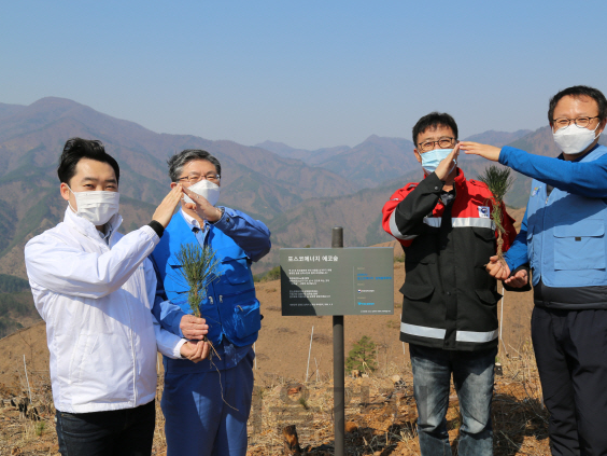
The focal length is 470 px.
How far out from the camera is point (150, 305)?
2501 millimetres

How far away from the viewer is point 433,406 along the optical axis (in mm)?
2746

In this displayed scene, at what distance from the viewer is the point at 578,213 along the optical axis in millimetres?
2511

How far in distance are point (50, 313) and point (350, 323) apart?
12.8 m

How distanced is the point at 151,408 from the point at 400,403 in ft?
10.3

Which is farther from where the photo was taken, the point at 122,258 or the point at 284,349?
the point at 284,349

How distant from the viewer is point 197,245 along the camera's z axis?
106 inches

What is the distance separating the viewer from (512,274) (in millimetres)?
2847

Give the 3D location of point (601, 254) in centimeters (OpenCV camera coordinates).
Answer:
(157, 14, 244)

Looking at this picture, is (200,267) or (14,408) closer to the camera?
(200,267)

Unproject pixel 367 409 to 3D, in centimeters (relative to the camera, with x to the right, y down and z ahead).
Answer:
(66, 186, 482)

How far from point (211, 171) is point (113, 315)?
3.15 ft

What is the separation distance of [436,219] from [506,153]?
0.53m

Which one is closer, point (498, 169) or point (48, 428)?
point (498, 169)

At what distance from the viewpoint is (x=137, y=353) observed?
7.43ft

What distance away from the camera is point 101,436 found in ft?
7.15

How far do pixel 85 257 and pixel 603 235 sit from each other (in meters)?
2.57

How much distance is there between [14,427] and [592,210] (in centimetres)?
651

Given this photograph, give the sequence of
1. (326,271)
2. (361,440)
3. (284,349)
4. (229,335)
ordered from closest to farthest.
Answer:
(229,335) → (326,271) → (361,440) → (284,349)

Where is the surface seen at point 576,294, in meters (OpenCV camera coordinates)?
(1.45, 0.36, 2.47)

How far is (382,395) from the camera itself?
5.26m

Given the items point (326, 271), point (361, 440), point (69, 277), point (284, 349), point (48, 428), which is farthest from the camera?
point (284, 349)

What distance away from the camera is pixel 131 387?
222 cm
